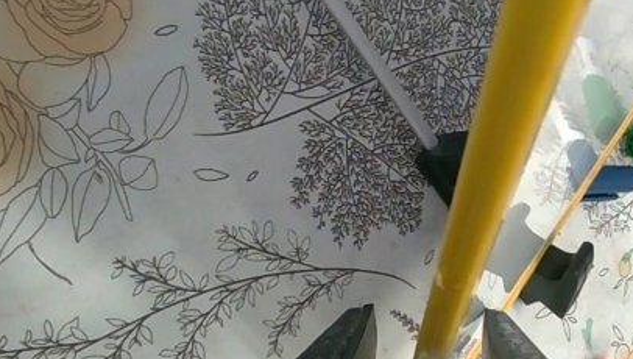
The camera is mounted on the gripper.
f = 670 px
From this vantage point, how far off is point (248, 184) (cm)? 18.6 centimeters from the camera.
From this vantage point, how far off is point (445, 35) (cm)? 22.5 centimeters from the camera.
From this vantage point, how far off is point (523, 85) (cm)? 6.1 centimeters from the camera.
From this vantage point, how far off is point (371, 177) (cm)? 20.6 centimeters from the camera.
From this vantage point, how far off is point (354, 106) (cm)? 20.5 centimeters from the camera.
From this vantage point, how far off is point (392, 238) (cm)? 20.7 centimeters from the camera.
